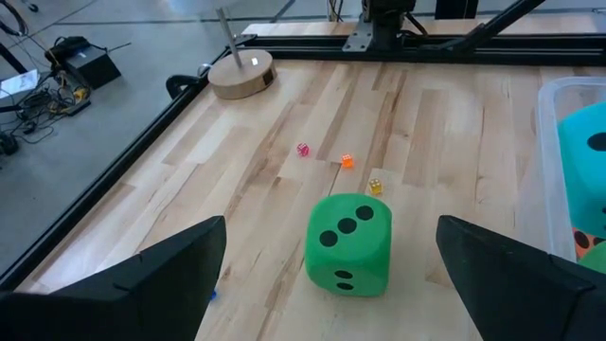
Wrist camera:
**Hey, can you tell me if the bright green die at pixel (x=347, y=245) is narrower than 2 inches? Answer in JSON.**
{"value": false}

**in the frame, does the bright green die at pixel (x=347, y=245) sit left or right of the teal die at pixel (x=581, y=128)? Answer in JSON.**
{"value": "left"}

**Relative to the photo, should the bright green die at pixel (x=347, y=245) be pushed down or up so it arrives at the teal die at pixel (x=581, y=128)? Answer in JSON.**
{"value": "up"}

